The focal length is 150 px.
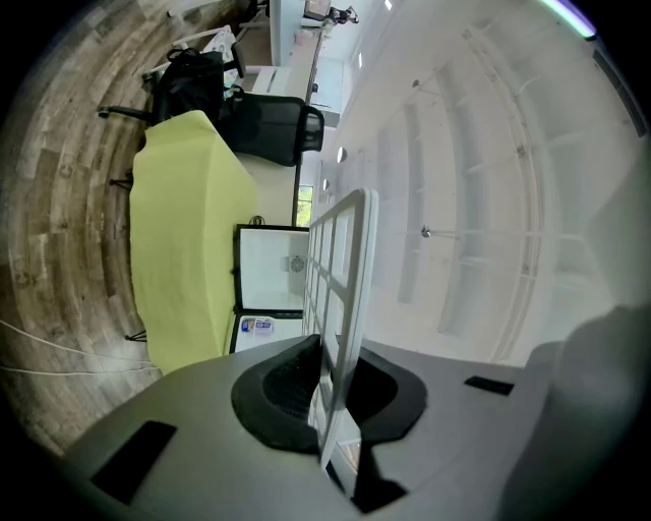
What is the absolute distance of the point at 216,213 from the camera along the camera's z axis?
1.513ft

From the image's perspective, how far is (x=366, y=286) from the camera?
0.07 meters

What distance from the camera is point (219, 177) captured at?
439mm

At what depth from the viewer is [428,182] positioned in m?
2.45

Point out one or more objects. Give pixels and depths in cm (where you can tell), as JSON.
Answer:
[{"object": "small open fridge", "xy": [272, 268], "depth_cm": 86.7}, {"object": "shelf", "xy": [346, 266]}]

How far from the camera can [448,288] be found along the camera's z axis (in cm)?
201.3

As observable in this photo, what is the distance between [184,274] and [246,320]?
11.70 inches

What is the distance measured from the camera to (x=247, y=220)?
2.619ft

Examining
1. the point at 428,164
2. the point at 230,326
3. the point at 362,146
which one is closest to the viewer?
the point at 230,326

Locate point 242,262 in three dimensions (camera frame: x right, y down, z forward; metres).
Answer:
(-0.379, 0.012, 0.642)

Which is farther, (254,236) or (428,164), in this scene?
(428,164)

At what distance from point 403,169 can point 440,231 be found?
5.591ft

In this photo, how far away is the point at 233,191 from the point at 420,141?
12.574 feet

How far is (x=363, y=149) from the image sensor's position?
3.47 meters

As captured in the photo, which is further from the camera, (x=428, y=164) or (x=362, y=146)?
(x=362, y=146)

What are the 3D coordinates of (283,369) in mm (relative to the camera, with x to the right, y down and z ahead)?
(-22, 56, 67)

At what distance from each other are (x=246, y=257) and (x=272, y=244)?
21.8cm

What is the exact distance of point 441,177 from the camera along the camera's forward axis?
7.050ft
